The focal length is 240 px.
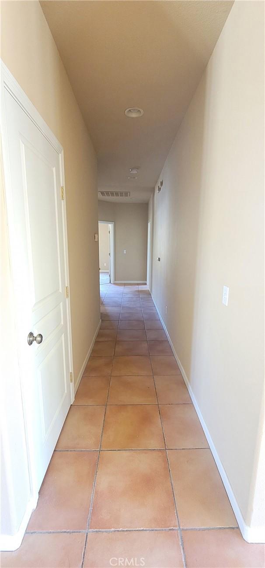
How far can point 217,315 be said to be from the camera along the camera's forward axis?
1499mm

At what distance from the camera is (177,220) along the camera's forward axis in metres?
2.73

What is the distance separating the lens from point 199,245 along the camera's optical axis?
6.13 ft

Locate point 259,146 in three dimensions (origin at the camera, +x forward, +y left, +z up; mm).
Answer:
(1007, -539, 587)

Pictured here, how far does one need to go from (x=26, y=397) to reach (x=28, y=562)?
0.66 m

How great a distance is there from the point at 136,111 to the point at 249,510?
3036 millimetres

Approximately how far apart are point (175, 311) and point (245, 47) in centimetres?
224

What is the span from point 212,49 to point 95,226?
211 centimetres

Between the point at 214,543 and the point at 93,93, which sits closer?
the point at 214,543

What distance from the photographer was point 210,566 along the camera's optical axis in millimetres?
1000

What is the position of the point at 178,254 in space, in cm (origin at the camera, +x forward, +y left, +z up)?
(266, -51, 33)

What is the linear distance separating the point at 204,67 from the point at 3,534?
3.01 metres

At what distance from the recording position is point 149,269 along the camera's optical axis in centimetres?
669

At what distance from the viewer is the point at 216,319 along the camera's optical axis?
4.97 feet

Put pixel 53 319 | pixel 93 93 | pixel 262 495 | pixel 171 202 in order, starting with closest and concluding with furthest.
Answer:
pixel 262 495
pixel 53 319
pixel 93 93
pixel 171 202

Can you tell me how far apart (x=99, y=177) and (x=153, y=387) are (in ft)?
13.6

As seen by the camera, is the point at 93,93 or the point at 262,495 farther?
the point at 93,93

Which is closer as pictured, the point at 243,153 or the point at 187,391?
the point at 243,153

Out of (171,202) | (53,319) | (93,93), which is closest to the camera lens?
(53,319)

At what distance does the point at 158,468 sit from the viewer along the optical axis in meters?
1.44

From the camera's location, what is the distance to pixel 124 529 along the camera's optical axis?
113cm

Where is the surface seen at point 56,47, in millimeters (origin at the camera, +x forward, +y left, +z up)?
(1562, 504, 1560)

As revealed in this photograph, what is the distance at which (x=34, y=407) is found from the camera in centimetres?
125
